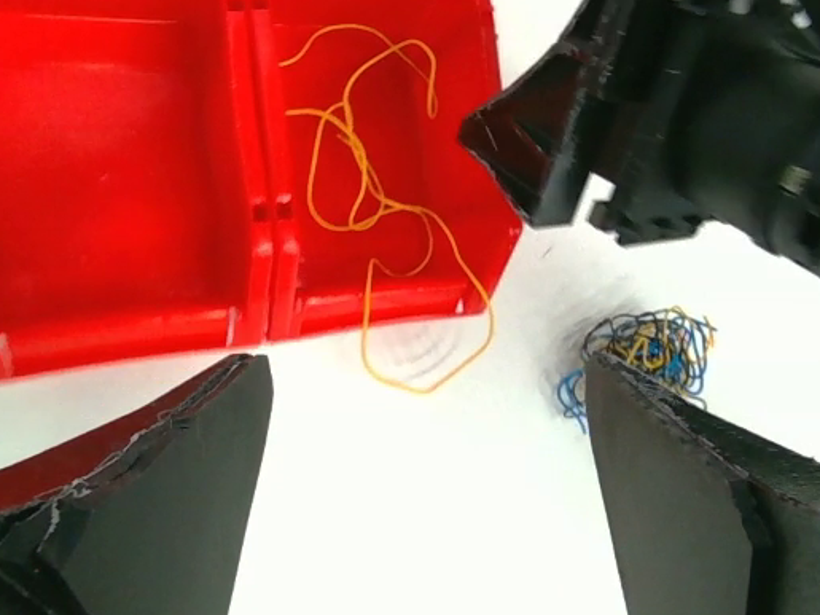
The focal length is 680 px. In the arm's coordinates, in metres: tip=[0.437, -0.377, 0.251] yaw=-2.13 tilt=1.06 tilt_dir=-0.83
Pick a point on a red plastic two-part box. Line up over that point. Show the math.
Red plastic two-part box: at (126, 239)
Going straight down, the gripper lands at: (233, 369)
Gap right in the image ≈ -0.054 m
Gap up in the image ≈ 0.063 m
Image right, in the arm's axes = (cos(yaw), sin(yaw)) = (cos(-2.13), sin(-2.13)) = (-0.531, -0.848)
Image up, in the arm's axes = (-sin(yaw), cos(yaw)) = (0.848, -0.531)
Move = gap right × image right + gap up × image up = -0.054 × (-0.531, -0.848) + 0.063 × (0.848, -0.531) = (0.082, 0.012) m
New position = tip + move = (0.437, -0.377) + (0.082, 0.012) = (0.519, -0.365) m
Distance to move = √(0.082² + 0.012²) = 0.083 m
Lined up already (within 0.02 m)? 0.083 ≥ 0.02, so no
